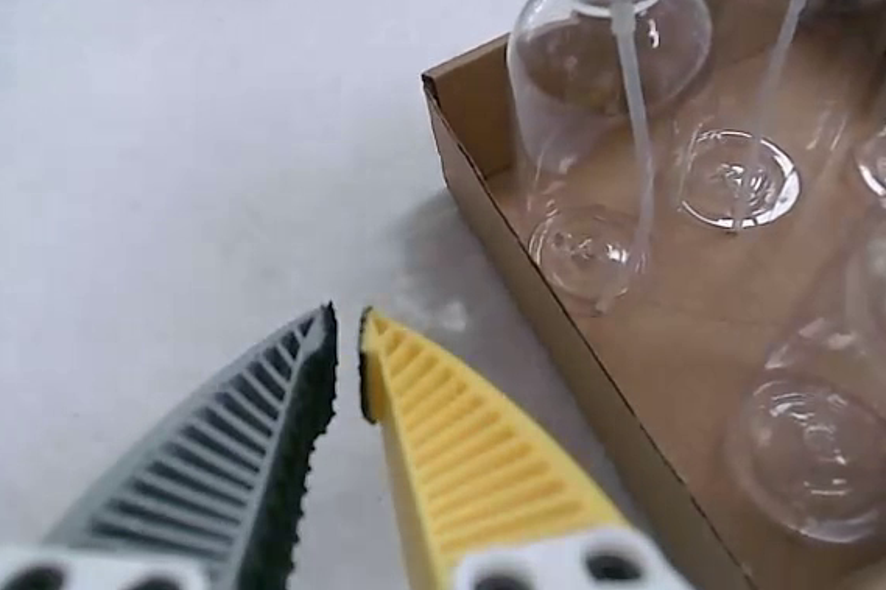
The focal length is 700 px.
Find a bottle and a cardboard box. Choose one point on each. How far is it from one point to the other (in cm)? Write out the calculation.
Bottle: pixel (611, 39), depth ≈ 13.9 cm
Cardboard box: pixel (659, 372), depth ≈ 19.8 cm
Offset in the image plane ≈ 8.5 cm
Depth offset = 19.8 - 13.9 = 5.9 cm
Total distance = √(offset in the image plane² + depth offset²) = √(8.5² + 5.9²) = 10.3 cm
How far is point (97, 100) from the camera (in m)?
0.306
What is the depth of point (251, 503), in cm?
8.4
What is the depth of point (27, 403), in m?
0.222
